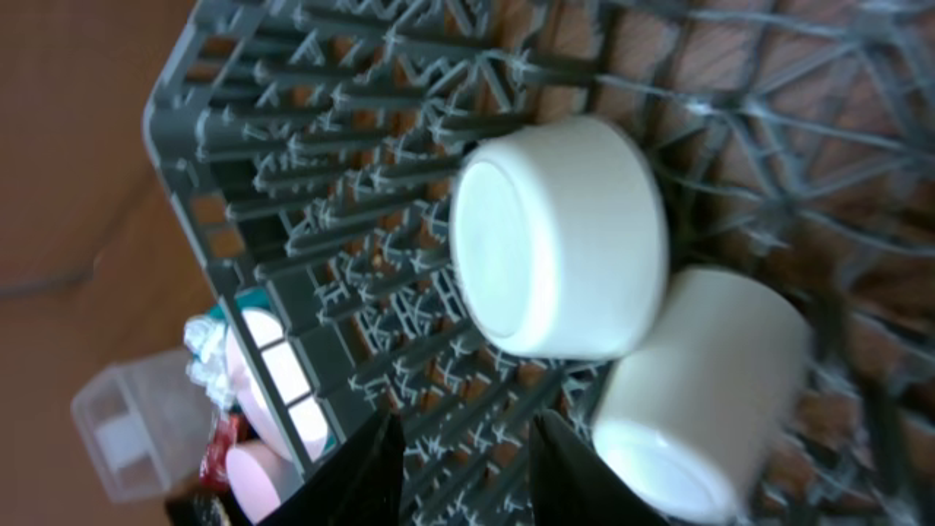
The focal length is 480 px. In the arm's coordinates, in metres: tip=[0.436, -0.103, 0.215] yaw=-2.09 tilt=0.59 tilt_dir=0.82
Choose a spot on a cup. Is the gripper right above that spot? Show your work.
Cup: pixel (703, 387)
Where the gripper would land: (621, 280)
Error right in the image ≈ 0.034 m
Error up in the image ≈ -0.037 m
Image right, in the arm's axes = (cos(yaw), sin(yaw)) = (cos(-2.09), sin(-2.09)) = (-0.496, -0.868)
Image up, in the arm's axes = (-sin(yaw), cos(yaw)) = (0.868, -0.496)
Move = error right × image right + error up × image up = 0.034 × (-0.496, -0.868) + (-0.037) × (0.868, -0.496) = (-0.049, -0.011) m
Target = tip + move = (0.436, -0.103) + (-0.049, -0.011) = (0.387, -0.114) m
Length of the move = √((-0.049)² + (-0.011)²) = 0.050 m
Lined up (within 0.02 m)? 0.050 ≥ 0.02, so no
